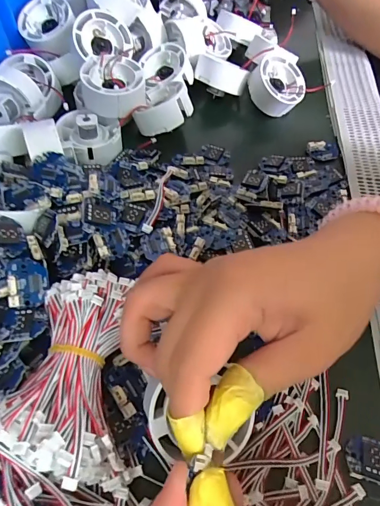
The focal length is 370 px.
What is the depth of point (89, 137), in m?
0.301
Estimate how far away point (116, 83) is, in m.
0.301
